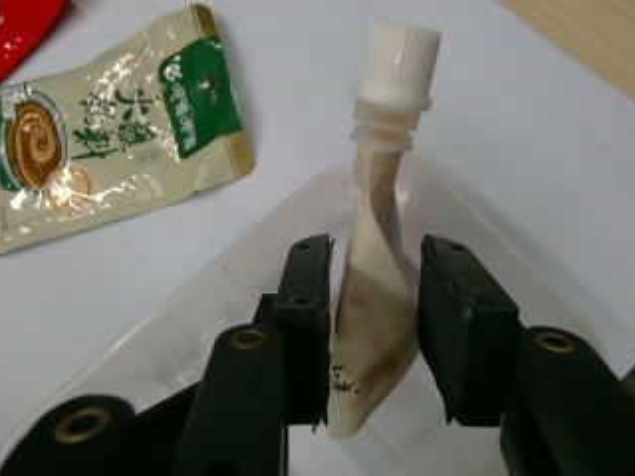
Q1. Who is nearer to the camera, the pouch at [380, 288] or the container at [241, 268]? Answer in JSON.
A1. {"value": "pouch"}

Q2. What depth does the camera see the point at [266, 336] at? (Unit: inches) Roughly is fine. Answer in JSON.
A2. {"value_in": 3}

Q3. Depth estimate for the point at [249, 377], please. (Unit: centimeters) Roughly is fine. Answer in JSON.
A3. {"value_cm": 6}

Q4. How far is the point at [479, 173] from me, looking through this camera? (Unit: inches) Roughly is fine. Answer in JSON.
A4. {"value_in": 10}

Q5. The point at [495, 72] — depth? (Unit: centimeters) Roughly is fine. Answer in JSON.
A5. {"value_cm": 28}

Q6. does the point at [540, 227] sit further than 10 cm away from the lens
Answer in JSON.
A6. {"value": true}

